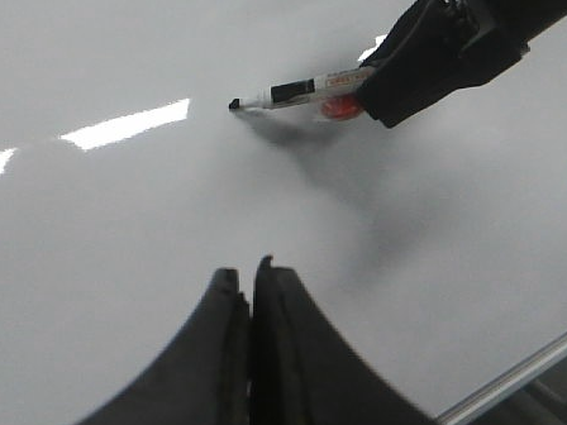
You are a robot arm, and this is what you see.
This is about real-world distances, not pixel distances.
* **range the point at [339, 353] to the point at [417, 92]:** 11 in
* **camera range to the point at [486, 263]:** 19 in
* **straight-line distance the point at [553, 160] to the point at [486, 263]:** 4 in
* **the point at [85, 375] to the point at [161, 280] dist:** 3 in
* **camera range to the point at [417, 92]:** 14 in
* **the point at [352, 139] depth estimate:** 17 in
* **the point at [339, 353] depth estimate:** 4 in
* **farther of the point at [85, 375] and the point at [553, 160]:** The point at [553, 160]
